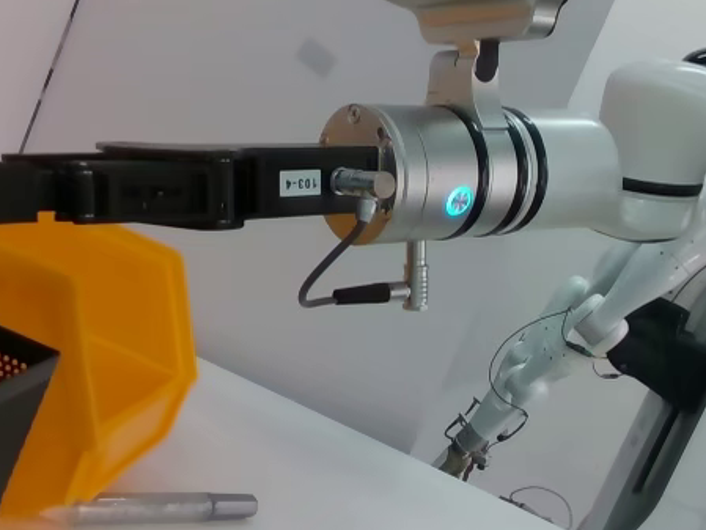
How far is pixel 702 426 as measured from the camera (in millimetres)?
1917

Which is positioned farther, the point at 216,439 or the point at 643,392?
the point at 643,392

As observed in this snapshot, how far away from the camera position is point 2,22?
27.69 inches

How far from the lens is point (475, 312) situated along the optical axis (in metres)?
0.795

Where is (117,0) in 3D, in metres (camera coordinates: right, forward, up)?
(-0.190, 0.788, 0.213)

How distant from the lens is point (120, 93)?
31.49 inches

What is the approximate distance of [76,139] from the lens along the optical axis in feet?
2.655

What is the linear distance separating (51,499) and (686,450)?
1.743m

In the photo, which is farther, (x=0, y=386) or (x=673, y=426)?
(x=673, y=426)

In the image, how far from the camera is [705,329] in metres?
1.934

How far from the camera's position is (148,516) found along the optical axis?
1.561ft

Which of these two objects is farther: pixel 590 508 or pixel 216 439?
pixel 590 508

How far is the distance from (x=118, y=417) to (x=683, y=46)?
7.262 feet

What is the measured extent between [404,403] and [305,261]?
147 mm

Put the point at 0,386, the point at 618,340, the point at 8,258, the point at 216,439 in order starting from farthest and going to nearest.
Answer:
the point at 618,340
the point at 216,439
the point at 8,258
the point at 0,386

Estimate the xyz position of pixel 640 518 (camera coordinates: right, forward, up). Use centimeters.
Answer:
(60.4, 200.0, -53.3)

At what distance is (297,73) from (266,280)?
17.3 cm

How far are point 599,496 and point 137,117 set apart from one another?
162.4cm

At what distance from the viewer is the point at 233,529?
20.01 inches

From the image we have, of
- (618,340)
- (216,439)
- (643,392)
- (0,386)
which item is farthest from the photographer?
(643,392)

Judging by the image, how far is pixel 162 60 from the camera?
0.792m

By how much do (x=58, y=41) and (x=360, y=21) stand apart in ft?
0.807

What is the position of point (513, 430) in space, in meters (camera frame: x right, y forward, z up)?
(0.332, 1.969, -0.342)
